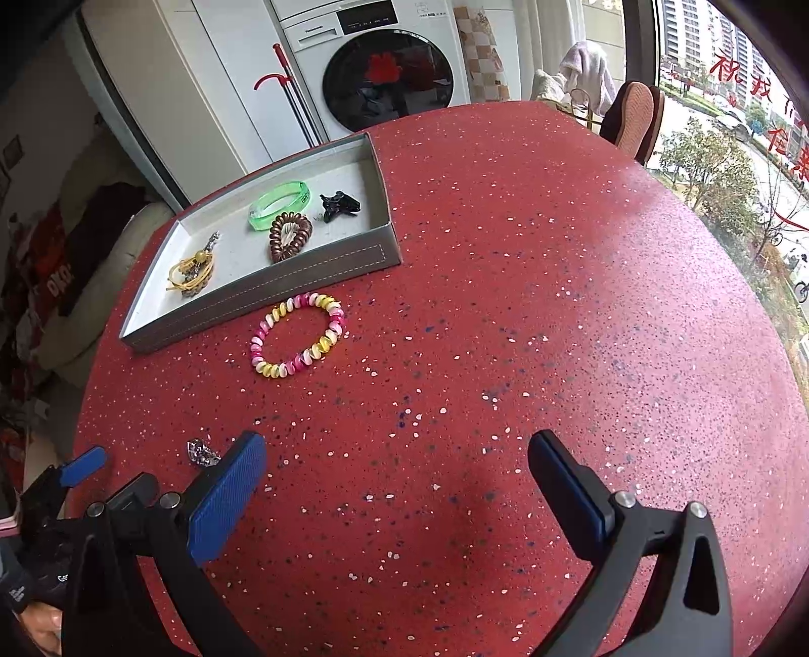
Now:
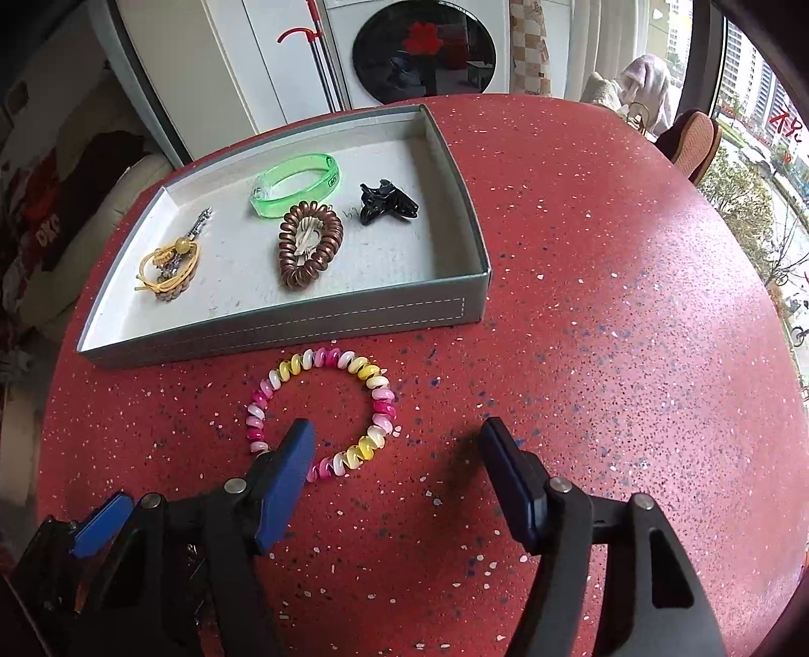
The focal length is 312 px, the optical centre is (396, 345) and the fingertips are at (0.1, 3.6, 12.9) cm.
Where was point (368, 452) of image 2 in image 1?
[326, 346]
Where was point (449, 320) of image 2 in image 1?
[378, 263]
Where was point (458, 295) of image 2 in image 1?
[375, 243]
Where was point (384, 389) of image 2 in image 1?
[336, 309]
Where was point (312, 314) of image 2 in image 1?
[289, 270]
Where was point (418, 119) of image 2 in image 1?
[365, 144]
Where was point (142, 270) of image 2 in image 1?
[171, 275]
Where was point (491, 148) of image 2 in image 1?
[422, 155]
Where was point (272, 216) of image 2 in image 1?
[265, 228]
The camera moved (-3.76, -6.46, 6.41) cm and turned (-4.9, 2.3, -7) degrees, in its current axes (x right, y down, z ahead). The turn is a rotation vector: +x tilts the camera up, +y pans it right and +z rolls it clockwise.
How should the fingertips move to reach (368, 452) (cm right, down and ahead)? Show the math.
In image 1: (326, 346)
Lens distortion: small
Without the rotation = (326, 346) rotated by (4.9, -2.3, 7) degrees = (314, 310)
Disparity in y = 310 - 452 = -142 px
Pixels from centre = 310 - 345 = -35 px
Depth = (focal length * move down - pixels from centre * move ahead) / disparity = (312 * (-6.46) - (-35) * 6.41) / (-142) = (-2015.52 - (-224.35)) / (-142) = -1791.17 / (-142) = 12.6 cm
Right of the camera: about -1.2 cm
Down from the camera: about 4.6 cm
Offset = (right, down, depth) - fingertips = (-1.2, 4.6, 12.6) - (0.1, 3.6, 12.9) = (-1.3, 1.0, -0.3) cm
Is that point where the fingertips would close? yes
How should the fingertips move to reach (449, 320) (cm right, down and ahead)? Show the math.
In image 1: (378, 263)
Lens distortion: small
Without the rotation = (378, 263) rotated by (4.9, -2.3, 7) degrees = (377, 231)
Disparity in y = 231 - 320 = -89 px
Pixels from centre = 231 - 345 = -114 px
Depth = (focal length * move down - pixels from centre * move ahead) / disparity = (312 * (-6.46) - (-114) * 6.41) / (-89) = (-2015.52 - (-730.74)) / (-89) = -1284.78 / (-89) = 14.4 cm
Right of the camera = (x - centre x) * depth / focal length = (449 - 396) * 14.4 / 312 = 2.4 cm
Down from the camera = (y - centre y) * depth / focal length = (320 - 345) * 14.4 / 312 = -1.2 cm
Offset = (right, down, depth) - fingertips = (2.4, -1.2, 14.4) - (0.1, 3.6, 12.9) = (2.3, -4.8, 1.5) cm
Is that point where the fingertips would close? no
